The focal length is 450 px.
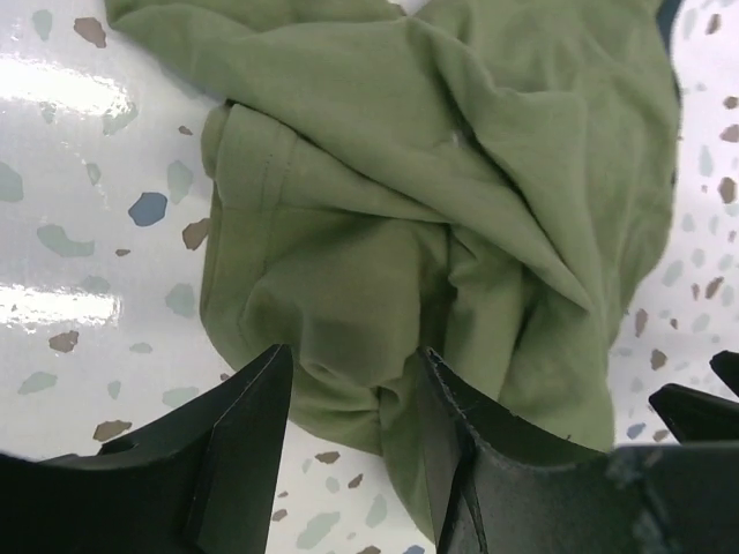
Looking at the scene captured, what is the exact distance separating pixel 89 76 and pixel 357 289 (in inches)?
5.00

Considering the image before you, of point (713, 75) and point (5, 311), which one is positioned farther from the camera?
point (713, 75)

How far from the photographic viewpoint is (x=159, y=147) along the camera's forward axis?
178mm

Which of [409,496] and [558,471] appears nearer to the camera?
[558,471]

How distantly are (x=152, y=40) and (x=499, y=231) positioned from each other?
5.64 inches

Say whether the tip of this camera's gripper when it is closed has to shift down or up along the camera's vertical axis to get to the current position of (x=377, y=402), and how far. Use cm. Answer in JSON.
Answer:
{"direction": "down", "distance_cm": 3.5}

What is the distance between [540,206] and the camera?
0.17 m

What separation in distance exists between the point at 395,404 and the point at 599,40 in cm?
20.6

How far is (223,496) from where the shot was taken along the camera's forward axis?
7.9 cm

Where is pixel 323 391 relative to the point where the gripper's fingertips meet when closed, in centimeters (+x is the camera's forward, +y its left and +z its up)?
(5.3, 1.6, -2.5)

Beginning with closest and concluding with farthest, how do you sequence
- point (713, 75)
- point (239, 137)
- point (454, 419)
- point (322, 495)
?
point (454, 419), point (239, 137), point (322, 495), point (713, 75)

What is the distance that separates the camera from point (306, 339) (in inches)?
7.03

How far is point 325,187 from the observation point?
155 mm

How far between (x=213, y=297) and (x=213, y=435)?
0.417ft

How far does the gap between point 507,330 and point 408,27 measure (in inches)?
4.69

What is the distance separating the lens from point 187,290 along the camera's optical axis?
19.5cm

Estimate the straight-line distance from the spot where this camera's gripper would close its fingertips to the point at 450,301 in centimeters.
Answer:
5.6

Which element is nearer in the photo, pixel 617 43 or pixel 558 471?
pixel 558 471

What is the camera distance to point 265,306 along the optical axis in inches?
7.19

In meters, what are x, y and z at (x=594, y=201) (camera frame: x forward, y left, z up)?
(0.203, -0.099, 0.036)

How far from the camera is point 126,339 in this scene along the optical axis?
0.624 feet

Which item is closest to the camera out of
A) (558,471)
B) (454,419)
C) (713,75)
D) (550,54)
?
(558,471)

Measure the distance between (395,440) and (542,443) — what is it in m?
0.16

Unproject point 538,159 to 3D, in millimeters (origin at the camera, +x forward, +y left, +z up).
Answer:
(163, -59, 44)

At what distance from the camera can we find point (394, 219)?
178 millimetres

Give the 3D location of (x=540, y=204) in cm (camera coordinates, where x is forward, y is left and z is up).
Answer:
(16.5, -6.0, 2.8)

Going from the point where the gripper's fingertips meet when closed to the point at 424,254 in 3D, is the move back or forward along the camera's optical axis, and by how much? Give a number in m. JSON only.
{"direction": "forward", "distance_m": 0.035}
